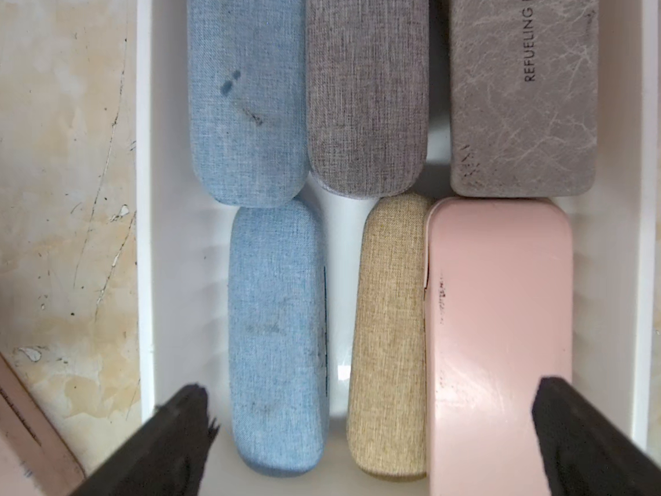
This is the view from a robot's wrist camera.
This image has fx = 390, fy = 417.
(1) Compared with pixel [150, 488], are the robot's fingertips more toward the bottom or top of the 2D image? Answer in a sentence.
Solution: The robot's fingertips are nearer the top of the 2D image than pixel [150, 488].
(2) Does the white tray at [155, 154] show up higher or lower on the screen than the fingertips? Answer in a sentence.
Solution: The white tray at [155, 154] is higher in the camera image.
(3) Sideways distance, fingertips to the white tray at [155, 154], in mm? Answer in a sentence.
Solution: The sideways correction needed to align the end effector with the white tray at [155, 154] is 112 millimetres to the left.
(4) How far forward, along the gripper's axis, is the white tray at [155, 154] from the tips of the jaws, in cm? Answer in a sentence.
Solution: The gripper's remaining advance to be level with the white tray at [155, 154] is 12.8 centimetres.
